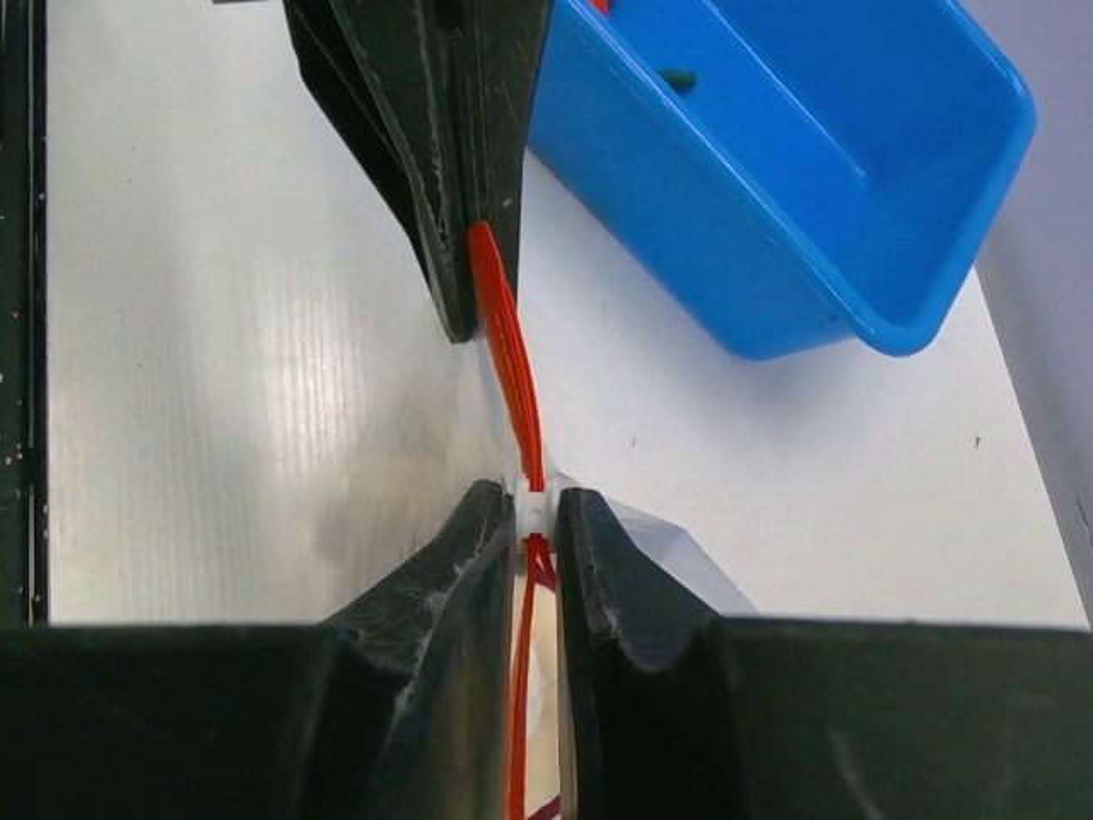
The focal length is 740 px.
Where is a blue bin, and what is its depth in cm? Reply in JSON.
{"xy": [798, 187], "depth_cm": 57.8}
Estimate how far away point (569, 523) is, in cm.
11.9
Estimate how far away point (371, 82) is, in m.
0.131
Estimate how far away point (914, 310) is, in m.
0.409
